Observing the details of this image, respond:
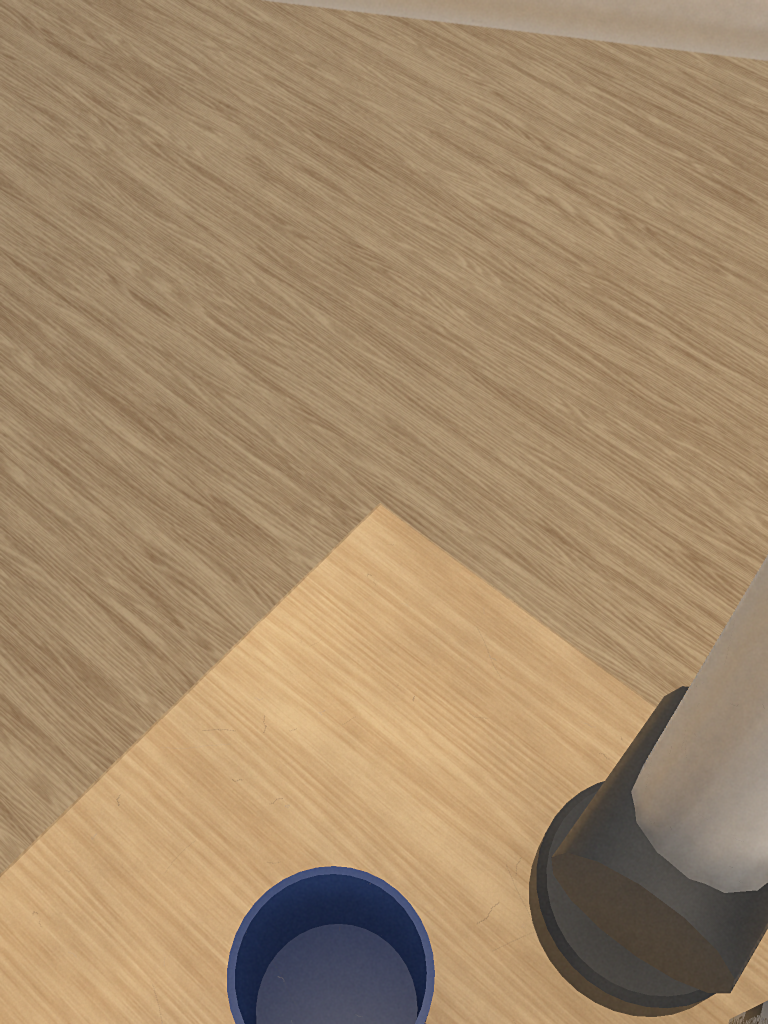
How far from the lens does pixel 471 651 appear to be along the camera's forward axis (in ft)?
1.919

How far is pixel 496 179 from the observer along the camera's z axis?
2.046 metres

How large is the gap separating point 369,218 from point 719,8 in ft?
6.274

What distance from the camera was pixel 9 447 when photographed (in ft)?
5.664

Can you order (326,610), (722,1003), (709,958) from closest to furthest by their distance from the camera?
(709,958)
(722,1003)
(326,610)

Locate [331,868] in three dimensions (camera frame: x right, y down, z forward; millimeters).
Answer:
(-20, 137, 433)

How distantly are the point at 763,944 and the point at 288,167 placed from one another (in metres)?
1.785

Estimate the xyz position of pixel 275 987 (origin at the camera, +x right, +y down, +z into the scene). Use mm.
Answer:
(-48, 209, 495)

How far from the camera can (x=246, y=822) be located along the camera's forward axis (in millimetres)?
537

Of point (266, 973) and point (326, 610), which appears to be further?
point (326, 610)

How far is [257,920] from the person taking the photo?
0.431 metres

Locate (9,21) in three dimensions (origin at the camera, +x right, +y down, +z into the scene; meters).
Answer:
(-0.754, -0.987, 2.266)

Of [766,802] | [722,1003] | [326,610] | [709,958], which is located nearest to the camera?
[766,802]

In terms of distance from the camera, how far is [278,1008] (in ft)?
1.611

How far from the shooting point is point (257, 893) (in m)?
0.520

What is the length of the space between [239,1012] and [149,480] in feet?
4.419

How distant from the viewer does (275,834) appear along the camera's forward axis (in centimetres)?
53.4

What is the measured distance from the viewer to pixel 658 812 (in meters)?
0.371

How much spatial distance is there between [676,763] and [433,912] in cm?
21.5

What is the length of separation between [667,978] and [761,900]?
102 millimetres

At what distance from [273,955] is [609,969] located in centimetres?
14.6

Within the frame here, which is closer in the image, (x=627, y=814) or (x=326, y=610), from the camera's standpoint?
(x=627, y=814)

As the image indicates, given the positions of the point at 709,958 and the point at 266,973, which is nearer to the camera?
the point at 709,958
